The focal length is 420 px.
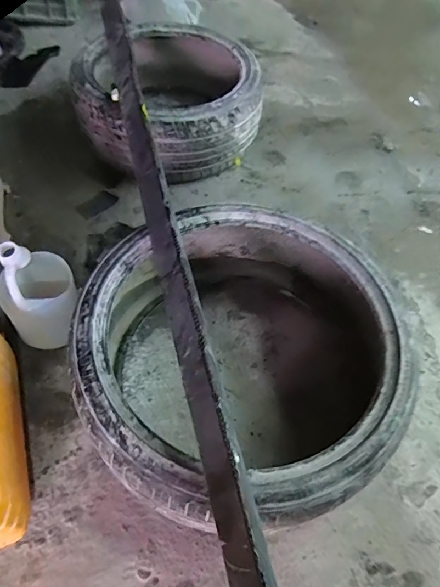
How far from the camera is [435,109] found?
5.138 ft

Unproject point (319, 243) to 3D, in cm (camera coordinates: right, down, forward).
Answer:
(21.1, -10.6, 88.5)

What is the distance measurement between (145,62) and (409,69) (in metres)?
1.13

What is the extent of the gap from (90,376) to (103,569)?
13.86 inches

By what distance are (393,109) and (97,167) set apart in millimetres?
1121

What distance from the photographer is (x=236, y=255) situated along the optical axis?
1081 mm

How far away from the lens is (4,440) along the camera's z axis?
2.232 ft

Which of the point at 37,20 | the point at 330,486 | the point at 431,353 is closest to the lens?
the point at 330,486

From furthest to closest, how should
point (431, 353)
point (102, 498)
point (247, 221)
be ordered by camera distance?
point (431, 353)
point (247, 221)
point (102, 498)

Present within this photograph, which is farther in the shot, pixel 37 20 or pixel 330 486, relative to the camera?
pixel 37 20

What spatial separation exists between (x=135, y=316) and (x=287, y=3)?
6.229 ft

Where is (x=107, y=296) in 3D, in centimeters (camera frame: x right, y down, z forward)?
(-21.0, 0.6, 77.6)

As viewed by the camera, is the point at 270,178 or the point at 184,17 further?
the point at 184,17

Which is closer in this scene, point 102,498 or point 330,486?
point 330,486

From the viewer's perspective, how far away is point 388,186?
1348 mm

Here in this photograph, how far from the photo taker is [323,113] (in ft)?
5.06

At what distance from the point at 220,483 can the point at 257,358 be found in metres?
0.44

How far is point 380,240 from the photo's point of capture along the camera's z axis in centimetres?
121.6

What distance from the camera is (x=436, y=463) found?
2.851ft

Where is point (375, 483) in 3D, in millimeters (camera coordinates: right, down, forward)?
(313, 381, 839)

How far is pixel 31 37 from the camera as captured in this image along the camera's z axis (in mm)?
1662

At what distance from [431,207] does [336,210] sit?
29.8cm

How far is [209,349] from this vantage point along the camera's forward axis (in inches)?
25.30
